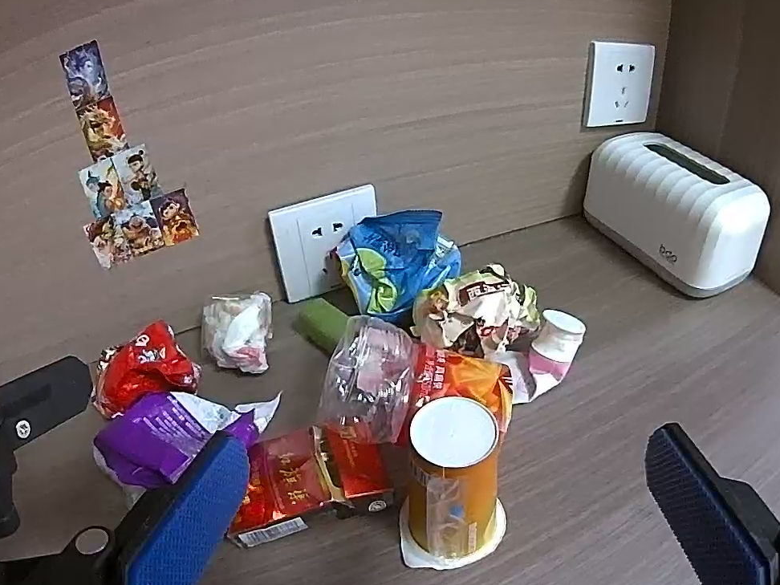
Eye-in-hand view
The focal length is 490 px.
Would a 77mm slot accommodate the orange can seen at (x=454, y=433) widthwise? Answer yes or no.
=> yes
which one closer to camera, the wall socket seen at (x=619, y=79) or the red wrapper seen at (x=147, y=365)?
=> the red wrapper
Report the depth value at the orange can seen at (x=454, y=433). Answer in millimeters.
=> 200mm
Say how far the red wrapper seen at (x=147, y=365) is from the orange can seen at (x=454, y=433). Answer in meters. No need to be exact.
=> 0.21m
